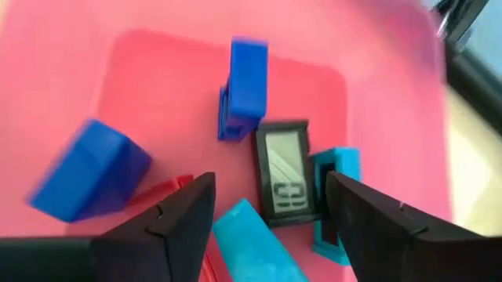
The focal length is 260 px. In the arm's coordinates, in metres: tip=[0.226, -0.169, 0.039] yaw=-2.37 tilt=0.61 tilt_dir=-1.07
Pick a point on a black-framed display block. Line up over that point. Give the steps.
Black-framed display block: at (284, 180)
Where the gripper would land: (250, 187)
Offset right in the picture ≈ 0.018 m
Offset up in the picture ≈ 0.004 m
Picture right, in the arm's axes = (cos(yaw), sin(yaw)) = (cos(-2.37), sin(-2.37)) = (-0.717, -0.697)
Picture up, in the arm's axes = (-sin(yaw), cos(yaw)) = (0.697, -0.717)
Move = offset right × picture right + offset up × picture up = 0.018 × (-0.717, -0.697) + 0.004 × (0.697, -0.717) = (-0.010, -0.015) m
Goal = tip + move = (0.226, -0.169) + (-0.010, -0.015) = (0.216, -0.184) m
Length of the move = √((-0.010)² + (-0.015)²) = 0.018 m
Lined up before the move (within 0.02 m)? 0.018 < 0.02, so yes
